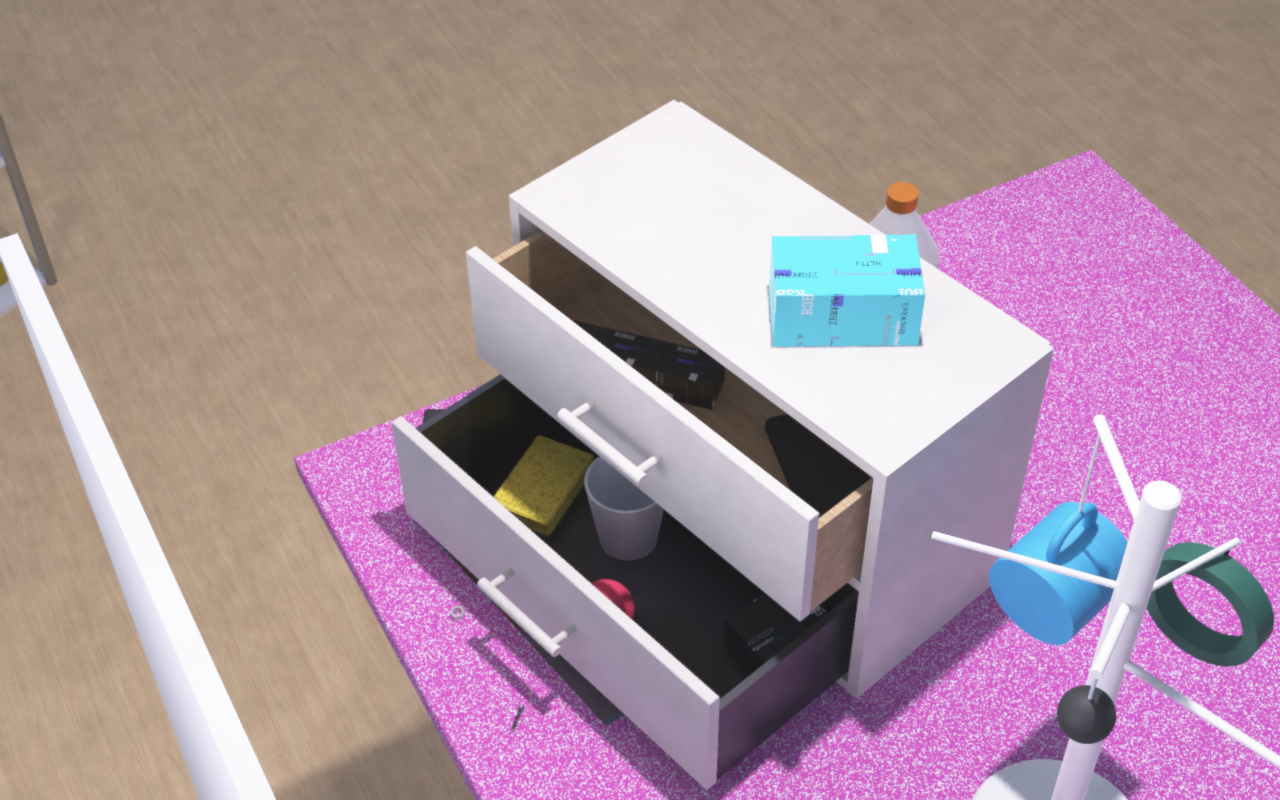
[INFO] the box at pixel [846, 290] distance from viewpoint: 1.54 metres
[INFO] the sponge at pixel [545, 485] depth value: 1.84 metres
[INFO] d(the mug at pixel [1054, 594], the box at pixel [846, 290]): 0.31 metres
[INFO] the mug at pixel [1054, 594] camera range: 1.44 metres
[INFO] point-to-point distance the sponge at pixel [545, 485]–the ball at pixel [1086, 715]: 0.70 metres
